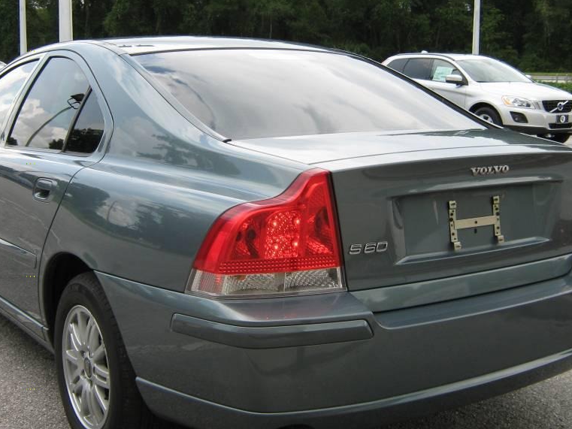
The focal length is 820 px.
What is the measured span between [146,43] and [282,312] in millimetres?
1713

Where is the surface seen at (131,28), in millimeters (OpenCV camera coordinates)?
(-14584, -17485, 76132)

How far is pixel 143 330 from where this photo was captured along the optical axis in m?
2.60

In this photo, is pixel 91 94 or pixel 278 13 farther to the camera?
pixel 278 13

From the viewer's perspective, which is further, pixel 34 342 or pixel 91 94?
pixel 34 342

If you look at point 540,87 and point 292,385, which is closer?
point 292,385

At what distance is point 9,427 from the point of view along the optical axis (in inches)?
128

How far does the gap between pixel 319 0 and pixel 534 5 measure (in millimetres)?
19894

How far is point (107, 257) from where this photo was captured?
2770mm

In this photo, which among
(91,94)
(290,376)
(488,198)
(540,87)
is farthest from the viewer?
(540,87)

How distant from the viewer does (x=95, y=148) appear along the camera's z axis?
3.17 m

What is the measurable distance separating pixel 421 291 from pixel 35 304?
1.67 m

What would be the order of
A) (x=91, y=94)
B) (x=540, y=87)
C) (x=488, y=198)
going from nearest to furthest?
1. (x=488, y=198)
2. (x=91, y=94)
3. (x=540, y=87)

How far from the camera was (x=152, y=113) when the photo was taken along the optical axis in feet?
9.76

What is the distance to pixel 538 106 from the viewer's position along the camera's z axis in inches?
555

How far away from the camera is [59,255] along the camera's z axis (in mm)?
3099

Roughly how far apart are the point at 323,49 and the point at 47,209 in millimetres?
1611

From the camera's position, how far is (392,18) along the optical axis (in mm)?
72248

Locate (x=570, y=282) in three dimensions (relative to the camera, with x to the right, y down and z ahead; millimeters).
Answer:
(1000, 239, 2914)

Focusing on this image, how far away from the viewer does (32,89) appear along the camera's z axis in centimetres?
390

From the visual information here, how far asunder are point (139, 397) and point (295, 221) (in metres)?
0.85

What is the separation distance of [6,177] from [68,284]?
0.80 m

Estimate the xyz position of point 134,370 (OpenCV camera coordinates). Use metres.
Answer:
(-0.50, 0.51, 2.68)
